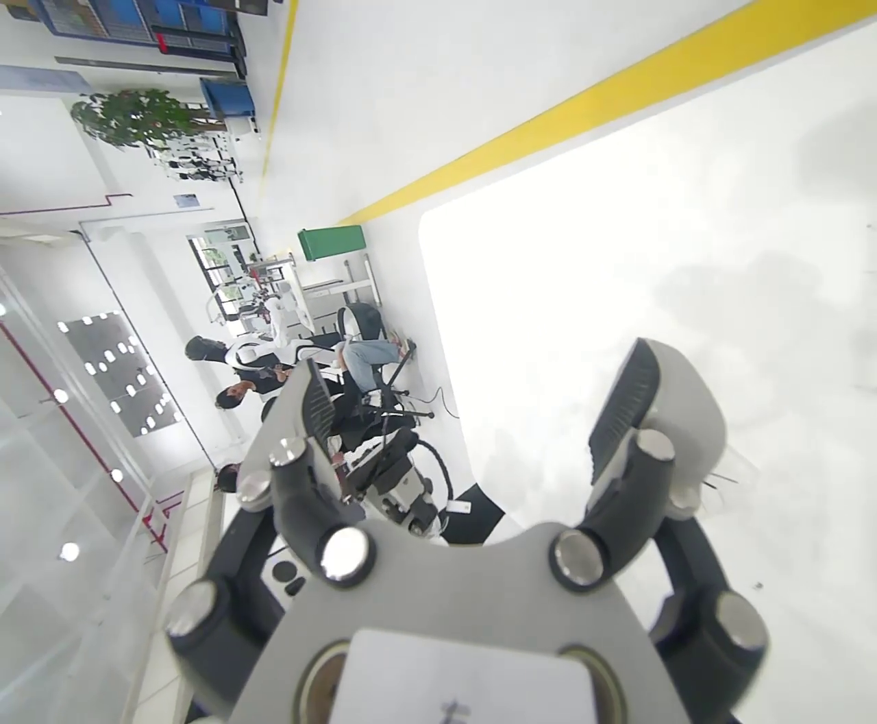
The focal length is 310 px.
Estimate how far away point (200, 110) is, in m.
3.934
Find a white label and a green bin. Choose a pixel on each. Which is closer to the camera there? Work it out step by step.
White label: pixel (397, 677), depth ≈ 4.4 cm
Green bin: pixel (339, 240), depth ≈ 252.4 cm
Comparison: 4.4 < 252.4
Closer: white label
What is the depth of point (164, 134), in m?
3.861
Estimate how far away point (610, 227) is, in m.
0.261
